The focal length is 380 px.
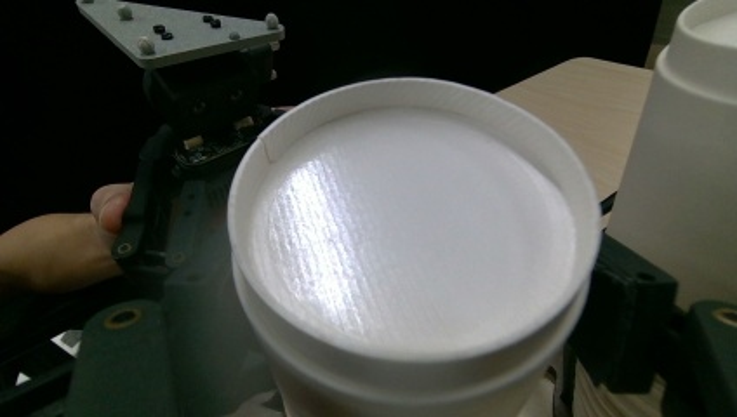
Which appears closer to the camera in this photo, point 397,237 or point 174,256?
point 397,237

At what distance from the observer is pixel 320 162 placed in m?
0.089

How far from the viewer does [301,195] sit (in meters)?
0.083

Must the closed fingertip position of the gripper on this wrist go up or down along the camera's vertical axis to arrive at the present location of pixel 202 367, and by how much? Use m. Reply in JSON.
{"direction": "down", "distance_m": 0.021}

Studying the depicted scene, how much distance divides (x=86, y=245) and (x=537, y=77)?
2.098ft

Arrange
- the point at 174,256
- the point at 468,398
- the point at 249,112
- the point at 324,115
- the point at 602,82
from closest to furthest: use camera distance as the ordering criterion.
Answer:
1. the point at 468,398
2. the point at 324,115
3. the point at 174,256
4. the point at 249,112
5. the point at 602,82

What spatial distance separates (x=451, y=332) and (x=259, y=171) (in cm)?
5.2

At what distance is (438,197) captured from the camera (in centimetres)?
8.2

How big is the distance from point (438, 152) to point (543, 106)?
19.98 inches

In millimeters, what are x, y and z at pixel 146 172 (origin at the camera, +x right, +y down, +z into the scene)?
(-98, -16, 167)

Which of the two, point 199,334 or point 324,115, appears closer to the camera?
point 199,334

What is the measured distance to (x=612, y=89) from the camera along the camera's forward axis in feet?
1.673

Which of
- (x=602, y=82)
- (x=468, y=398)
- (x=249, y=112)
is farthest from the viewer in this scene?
(x=602, y=82)

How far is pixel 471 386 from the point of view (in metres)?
0.061

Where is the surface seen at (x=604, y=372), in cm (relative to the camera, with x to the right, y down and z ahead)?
(4.9, 3.4, 7.7)

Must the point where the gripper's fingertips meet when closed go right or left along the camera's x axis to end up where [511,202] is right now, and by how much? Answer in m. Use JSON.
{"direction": "right", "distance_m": 0.022}

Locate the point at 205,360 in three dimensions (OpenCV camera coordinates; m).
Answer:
(-0.030, 0.028, 0.070)

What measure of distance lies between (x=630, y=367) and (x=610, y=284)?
0.017 metres

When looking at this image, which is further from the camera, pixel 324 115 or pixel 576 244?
pixel 324 115

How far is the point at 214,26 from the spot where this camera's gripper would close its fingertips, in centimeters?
12.1

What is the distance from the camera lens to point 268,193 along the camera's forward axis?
3.25 inches

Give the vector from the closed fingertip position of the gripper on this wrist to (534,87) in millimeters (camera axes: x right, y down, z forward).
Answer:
(248, -195, 463)

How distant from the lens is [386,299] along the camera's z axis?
0.068 meters

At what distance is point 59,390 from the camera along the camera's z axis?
62mm

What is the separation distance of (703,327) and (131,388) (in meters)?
0.088

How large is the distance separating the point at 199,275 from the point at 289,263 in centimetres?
1.7

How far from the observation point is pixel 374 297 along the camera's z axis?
0.068 meters
